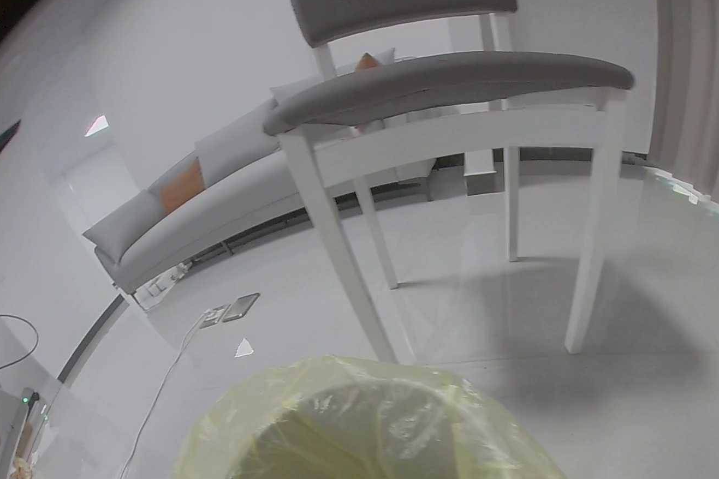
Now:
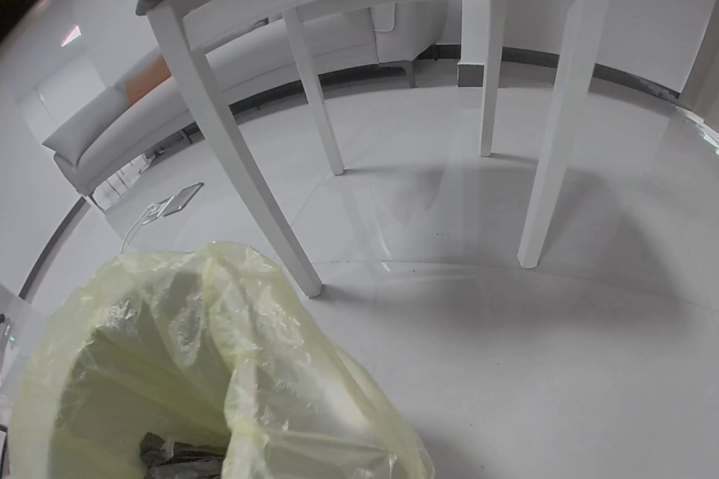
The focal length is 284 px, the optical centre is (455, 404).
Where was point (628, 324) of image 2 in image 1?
[661, 383]
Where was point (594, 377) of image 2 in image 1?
[646, 431]
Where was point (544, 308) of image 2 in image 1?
[595, 383]
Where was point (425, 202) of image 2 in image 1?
[477, 308]
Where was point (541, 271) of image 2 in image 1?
[584, 353]
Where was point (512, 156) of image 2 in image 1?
[535, 257]
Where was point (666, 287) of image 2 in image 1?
[683, 344]
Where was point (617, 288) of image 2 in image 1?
[646, 355]
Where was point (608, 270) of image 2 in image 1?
[635, 342]
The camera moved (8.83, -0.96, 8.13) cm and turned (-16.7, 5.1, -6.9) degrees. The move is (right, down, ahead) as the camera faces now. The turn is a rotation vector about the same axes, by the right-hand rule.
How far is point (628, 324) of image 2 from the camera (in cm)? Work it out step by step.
Match in image 1: (661, 383)
Lens distortion: too large to triangulate
Depth ≈ 37.1 cm
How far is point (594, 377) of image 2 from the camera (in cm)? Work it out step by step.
Match in image 1: (646, 431)
Lens distortion: too large to triangulate
Depth ≈ 34.6 cm
